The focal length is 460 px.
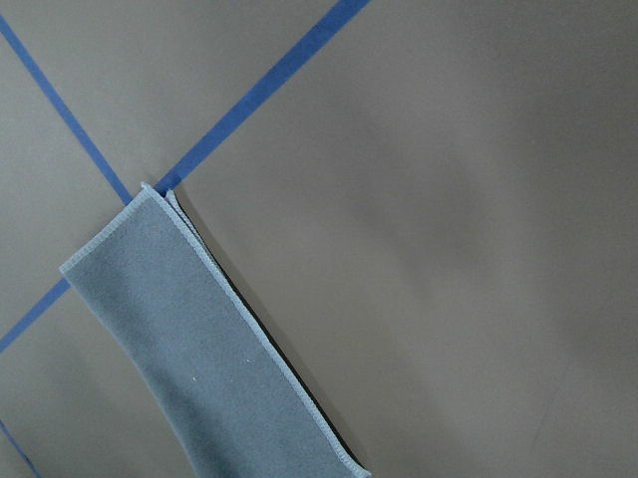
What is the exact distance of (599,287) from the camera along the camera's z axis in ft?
0.706

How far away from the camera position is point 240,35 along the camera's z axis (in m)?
0.247

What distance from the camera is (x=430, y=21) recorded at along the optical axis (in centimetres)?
20.7

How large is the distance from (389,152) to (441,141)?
0.026m

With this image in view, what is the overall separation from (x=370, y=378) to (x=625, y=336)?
0.456 ft

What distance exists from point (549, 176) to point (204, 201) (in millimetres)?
198

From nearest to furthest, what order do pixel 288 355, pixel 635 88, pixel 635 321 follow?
pixel 635 88 < pixel 635 321 < pixel 288 355

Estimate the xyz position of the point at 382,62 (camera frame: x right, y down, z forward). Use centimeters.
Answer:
(3.0, -8.4, 22.1)

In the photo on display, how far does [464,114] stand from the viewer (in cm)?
21.4

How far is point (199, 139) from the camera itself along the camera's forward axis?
280mm

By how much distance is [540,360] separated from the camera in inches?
9.40

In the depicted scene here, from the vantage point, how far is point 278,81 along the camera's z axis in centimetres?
24.7

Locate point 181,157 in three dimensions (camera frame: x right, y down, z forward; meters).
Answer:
(-0.087, -0.050, 0.291)

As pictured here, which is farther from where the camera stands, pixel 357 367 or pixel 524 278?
pixel 357 367

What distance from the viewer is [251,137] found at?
265 millimetres

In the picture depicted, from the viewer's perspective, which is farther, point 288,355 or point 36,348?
point 36,348

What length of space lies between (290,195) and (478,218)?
0.105 metres

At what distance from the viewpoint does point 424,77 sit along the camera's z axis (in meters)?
0.216

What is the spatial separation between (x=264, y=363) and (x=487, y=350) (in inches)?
5.87

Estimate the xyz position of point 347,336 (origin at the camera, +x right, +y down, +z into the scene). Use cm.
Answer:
(1.7, 6.1, 28.3)

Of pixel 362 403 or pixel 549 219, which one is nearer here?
pixel 549 219

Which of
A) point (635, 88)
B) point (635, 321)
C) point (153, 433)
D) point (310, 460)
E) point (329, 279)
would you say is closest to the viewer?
point (635, 88)

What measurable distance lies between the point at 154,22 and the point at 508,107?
7.94 inches
